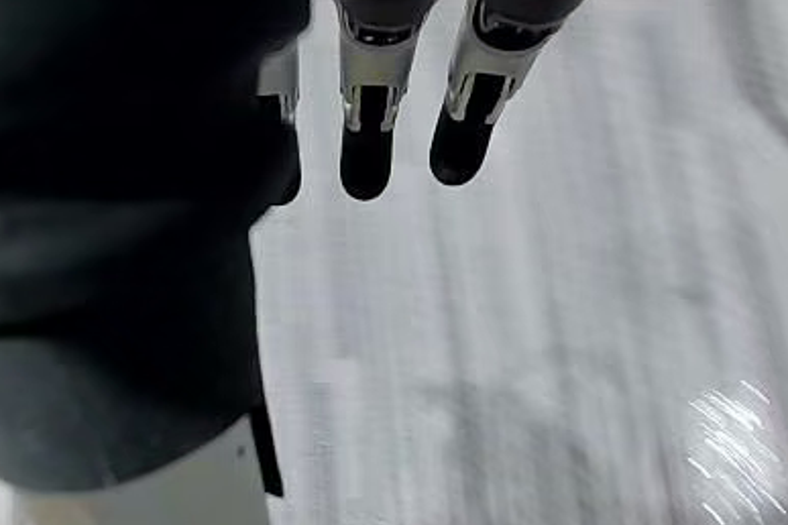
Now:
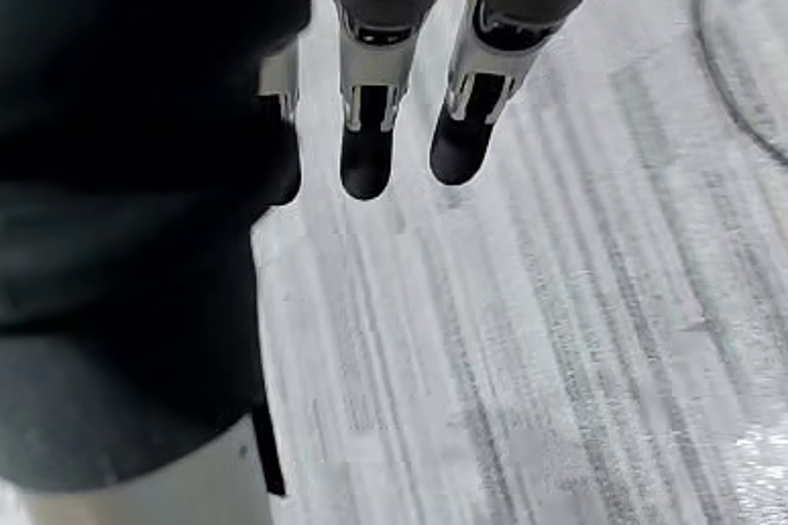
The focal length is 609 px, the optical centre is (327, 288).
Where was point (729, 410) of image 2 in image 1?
[707, 384]
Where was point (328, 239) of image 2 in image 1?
hidden
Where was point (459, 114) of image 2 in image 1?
on the gripper
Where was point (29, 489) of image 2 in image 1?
on the gripper
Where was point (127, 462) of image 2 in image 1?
on the gripper
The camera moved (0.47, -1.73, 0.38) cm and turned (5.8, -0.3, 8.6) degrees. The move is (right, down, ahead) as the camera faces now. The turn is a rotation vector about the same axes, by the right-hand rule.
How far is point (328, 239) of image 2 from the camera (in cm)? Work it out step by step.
Match in image 1: hidden, so can't triangulate
Depth ≈ 77.7 cm
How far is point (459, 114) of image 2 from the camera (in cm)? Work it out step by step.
Match in image 1: it moves with the camera, so can't triangulate
Depth ≈ 14.4 cm
